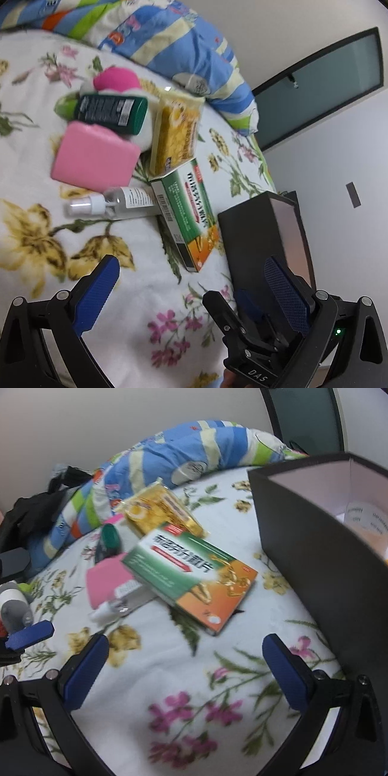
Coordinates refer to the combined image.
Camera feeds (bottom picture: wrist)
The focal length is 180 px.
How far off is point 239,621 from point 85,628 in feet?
0.81

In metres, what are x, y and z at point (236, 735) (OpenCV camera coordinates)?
(0.038, 0.130, 0.111)

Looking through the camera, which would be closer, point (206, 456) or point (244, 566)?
point (244, 566)

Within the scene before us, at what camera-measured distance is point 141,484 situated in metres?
0.50

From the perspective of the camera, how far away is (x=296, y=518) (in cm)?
12.2

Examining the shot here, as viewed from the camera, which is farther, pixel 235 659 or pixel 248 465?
pixel 248 465

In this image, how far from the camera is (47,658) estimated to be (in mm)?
242

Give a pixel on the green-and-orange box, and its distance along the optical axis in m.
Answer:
[192,576], 0.201 m

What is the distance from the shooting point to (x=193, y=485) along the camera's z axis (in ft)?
1.64

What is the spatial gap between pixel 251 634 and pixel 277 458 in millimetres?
568

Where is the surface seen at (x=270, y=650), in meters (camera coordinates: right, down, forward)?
(0.047, 0.042, 0.100)

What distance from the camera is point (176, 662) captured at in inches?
6.98

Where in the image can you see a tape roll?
(370, 522)

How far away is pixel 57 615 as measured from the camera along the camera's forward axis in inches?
12.64

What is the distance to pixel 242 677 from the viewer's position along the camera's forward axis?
0.484ft

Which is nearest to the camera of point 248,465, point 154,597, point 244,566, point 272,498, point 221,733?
point 221,733

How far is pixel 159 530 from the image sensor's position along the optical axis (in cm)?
23.8

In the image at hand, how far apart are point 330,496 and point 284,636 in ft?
0.74

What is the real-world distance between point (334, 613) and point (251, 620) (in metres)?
0.09

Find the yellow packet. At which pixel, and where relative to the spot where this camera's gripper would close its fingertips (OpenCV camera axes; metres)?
(162, 510), offset (-0.049, -0.157, 0.159)

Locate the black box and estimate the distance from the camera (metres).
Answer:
(326, 554), 0.103 metres
